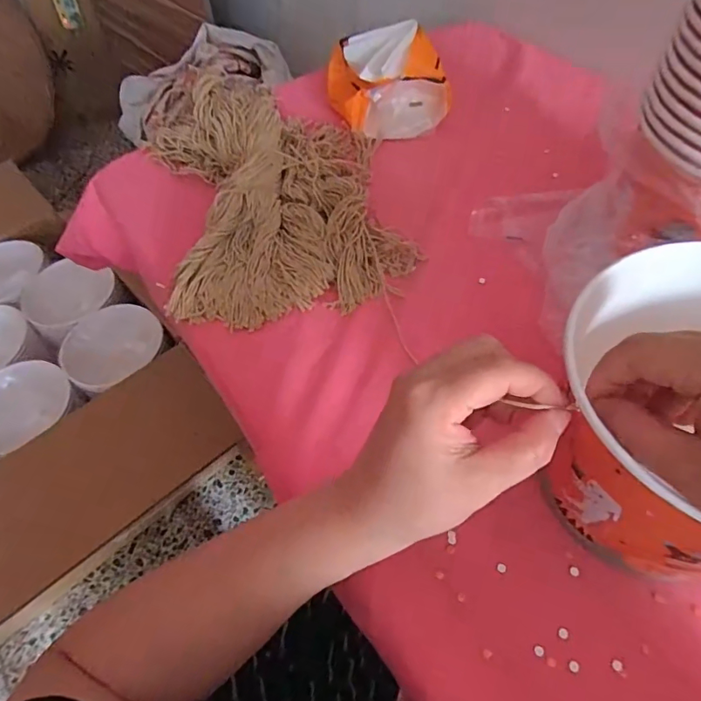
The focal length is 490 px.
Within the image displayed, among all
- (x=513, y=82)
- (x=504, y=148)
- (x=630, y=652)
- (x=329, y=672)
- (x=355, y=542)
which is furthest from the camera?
(x=513, y=82)

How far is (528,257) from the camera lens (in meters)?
0.426

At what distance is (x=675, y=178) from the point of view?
31.4 cm

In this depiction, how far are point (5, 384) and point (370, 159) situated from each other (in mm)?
679

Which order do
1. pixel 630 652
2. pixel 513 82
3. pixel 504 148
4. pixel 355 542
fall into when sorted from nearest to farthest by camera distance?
pixel 355 542
pixel 630 652
pixel 504 148
pixel 513 82

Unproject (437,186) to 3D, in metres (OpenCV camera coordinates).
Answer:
(0.091, -0.172, 0.515)

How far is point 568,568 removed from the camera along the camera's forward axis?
30.3 centimetres

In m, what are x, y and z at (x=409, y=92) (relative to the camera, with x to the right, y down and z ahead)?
(0.067, -0.292, 0.559)

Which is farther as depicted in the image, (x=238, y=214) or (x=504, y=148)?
(x=504, y=148)

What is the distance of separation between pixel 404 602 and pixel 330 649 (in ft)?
0.593

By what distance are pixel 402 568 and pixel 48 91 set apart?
2.368 metres

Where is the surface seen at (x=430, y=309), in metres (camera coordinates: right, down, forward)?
(0.068, -0.035, 0.422)

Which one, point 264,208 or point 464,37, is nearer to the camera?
point 264,208

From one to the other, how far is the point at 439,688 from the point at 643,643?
0.390ft

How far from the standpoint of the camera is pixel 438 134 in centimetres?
56.3

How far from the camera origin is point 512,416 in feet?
0.815

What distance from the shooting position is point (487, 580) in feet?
0.992

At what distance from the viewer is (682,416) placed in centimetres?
18.4

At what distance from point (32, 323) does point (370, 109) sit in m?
0.700

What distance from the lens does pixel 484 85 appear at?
620 mm

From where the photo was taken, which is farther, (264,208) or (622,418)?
(264,208)

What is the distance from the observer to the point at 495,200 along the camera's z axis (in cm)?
47.2

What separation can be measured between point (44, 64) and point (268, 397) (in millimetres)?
2183
